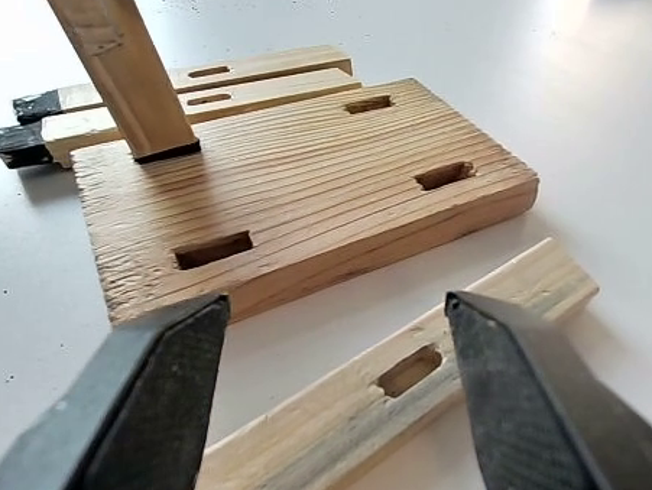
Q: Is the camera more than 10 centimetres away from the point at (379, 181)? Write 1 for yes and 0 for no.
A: 1
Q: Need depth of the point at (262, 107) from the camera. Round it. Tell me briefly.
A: Approximately 28 centimetres.
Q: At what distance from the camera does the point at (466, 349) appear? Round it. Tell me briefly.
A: 9 centimetres from the camera.
